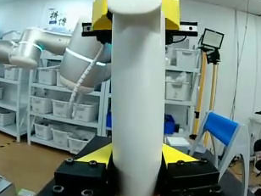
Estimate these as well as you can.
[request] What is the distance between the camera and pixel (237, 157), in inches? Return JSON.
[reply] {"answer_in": 100.9}
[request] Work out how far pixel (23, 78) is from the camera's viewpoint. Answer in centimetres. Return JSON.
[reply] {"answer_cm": 252.0}
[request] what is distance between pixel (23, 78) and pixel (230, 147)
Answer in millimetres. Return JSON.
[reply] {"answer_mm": 2945}
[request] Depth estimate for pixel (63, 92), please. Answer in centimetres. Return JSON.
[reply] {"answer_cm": 282.8}
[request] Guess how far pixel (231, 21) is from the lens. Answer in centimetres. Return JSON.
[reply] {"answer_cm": 253.2}
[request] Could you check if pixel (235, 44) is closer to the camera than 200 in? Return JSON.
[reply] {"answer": true}
